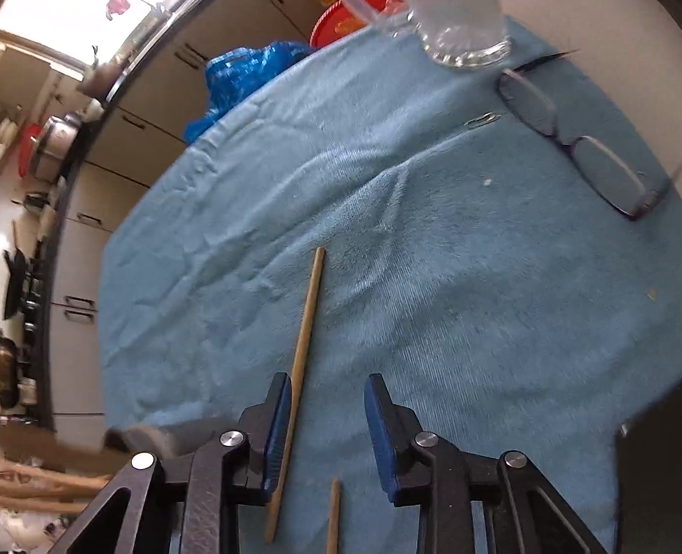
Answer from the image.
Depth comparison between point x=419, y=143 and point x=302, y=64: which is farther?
Point x=302, y=64

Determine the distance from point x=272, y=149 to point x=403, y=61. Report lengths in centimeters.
About 15 centimetres

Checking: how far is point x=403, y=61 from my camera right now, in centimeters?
About 22 centimetres

